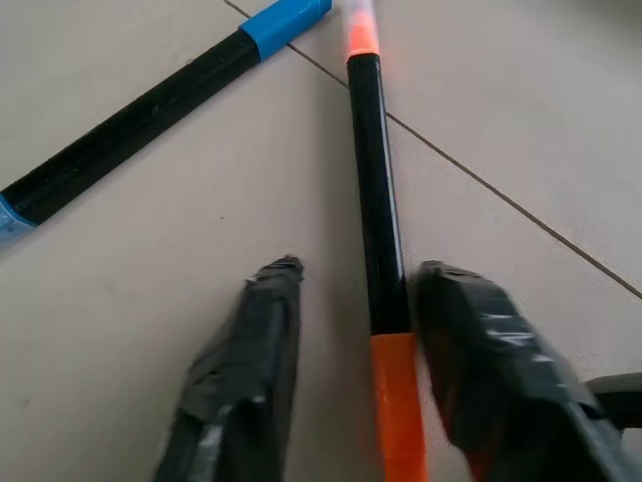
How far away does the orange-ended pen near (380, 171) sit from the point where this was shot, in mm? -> It's roughly 102mm from the lens.
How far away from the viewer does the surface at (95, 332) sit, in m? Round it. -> About 0.10m.
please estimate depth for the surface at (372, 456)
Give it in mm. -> About 86mm.
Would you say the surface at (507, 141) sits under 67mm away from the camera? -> no
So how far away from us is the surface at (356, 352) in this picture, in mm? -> I'd say 96mm.
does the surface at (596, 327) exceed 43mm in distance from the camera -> yes
